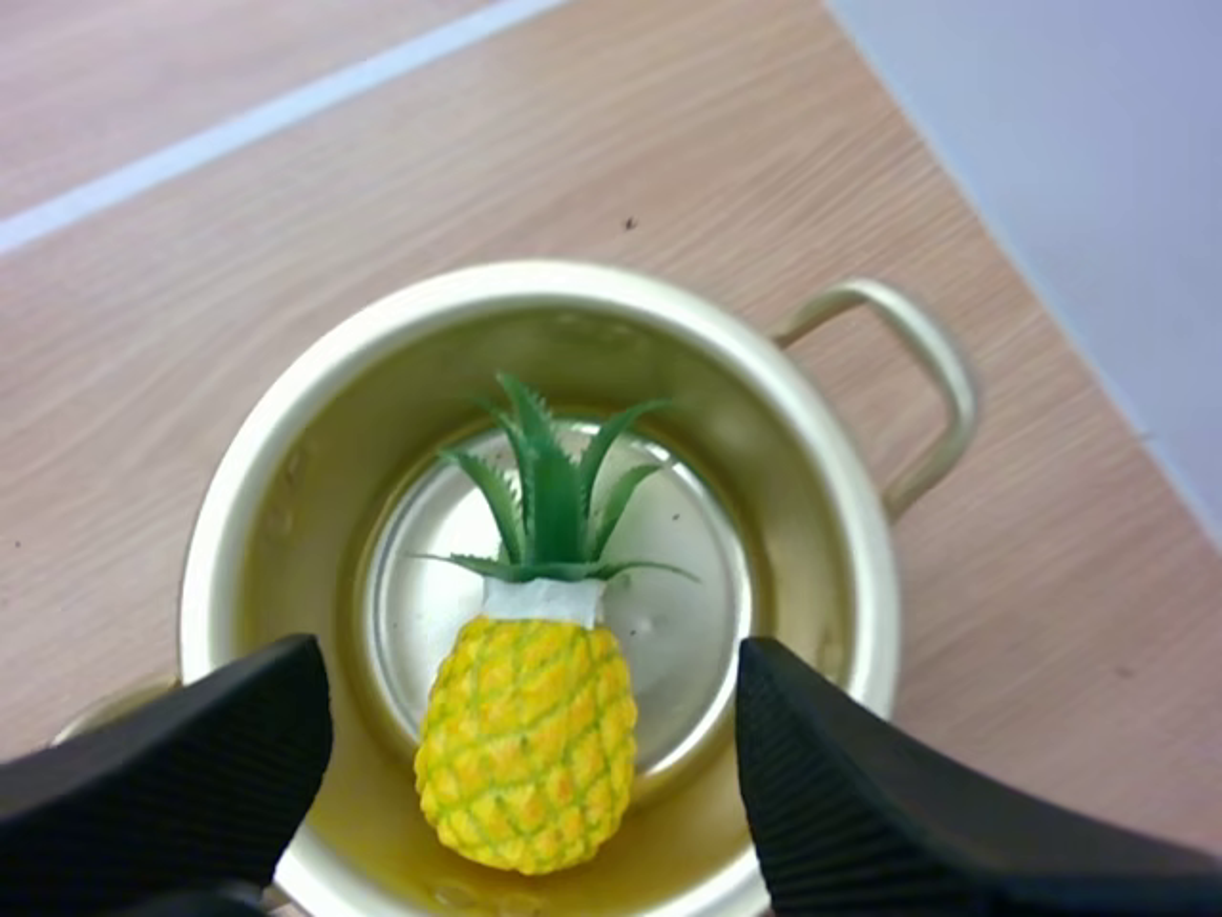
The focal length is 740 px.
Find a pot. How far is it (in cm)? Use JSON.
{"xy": [329, 488], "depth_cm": 20.4}
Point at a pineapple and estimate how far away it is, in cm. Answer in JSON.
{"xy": [527, 746], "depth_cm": 16.4}
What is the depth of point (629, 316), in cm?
18.5
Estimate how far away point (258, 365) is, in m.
0.258
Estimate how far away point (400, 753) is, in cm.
21.9
